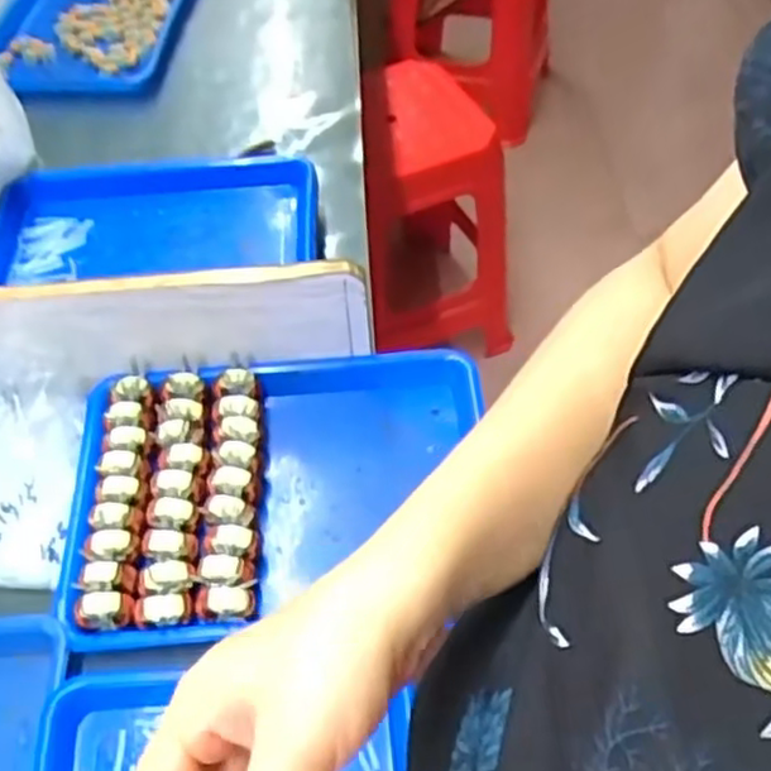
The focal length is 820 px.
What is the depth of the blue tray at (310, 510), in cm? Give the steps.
Endpoints: (81, 448), (484, 411)
True size ≈ 32.2 cm
Apparent size = √((484 − 81)² + (448 − 411)²) = 405 px
Depth = focal length × true size ÷ apparent size = 820 × 32.2 ÷ 405 = 65.2 cm
